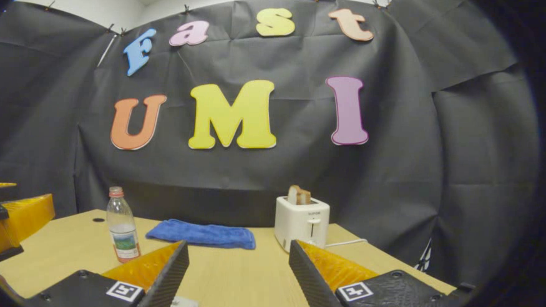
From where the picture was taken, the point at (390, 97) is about 71.8 cm away.
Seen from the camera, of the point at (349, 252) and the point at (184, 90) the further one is the point at (184, 90).
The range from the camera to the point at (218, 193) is 73.1 cm.
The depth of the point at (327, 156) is 73.2 cm.
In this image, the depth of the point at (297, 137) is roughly 74.1 cm.
